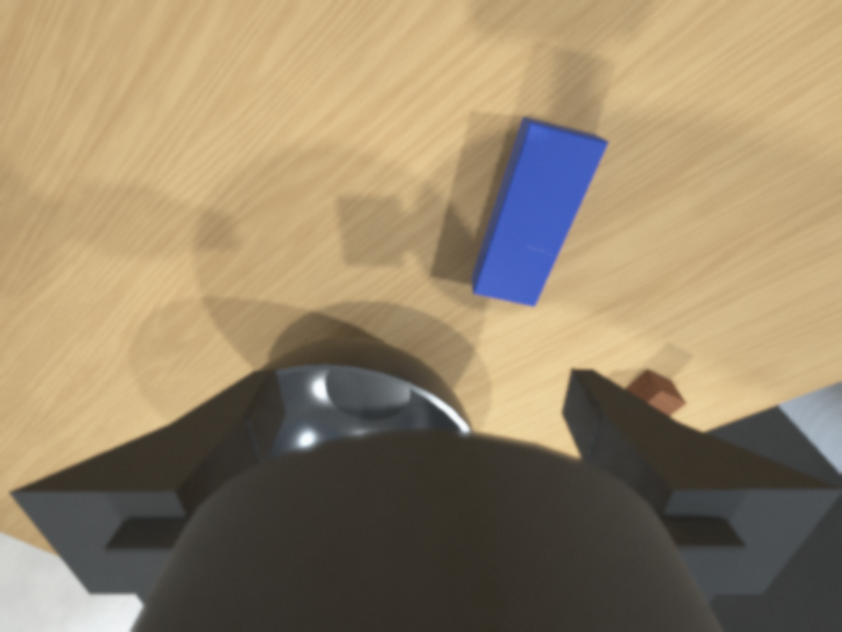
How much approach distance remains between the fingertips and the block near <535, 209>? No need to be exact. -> About 9 cm.
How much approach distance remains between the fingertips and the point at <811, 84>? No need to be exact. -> About 10 cm.
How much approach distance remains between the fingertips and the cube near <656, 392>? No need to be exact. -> About 10 cm.
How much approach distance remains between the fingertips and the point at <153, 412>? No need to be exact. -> About 15 cm.
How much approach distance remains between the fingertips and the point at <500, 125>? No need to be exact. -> About 11 cm.
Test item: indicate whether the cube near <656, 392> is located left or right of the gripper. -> Right.
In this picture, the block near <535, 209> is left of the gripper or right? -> Right.
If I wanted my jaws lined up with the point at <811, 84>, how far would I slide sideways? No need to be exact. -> 17 cm to the right.
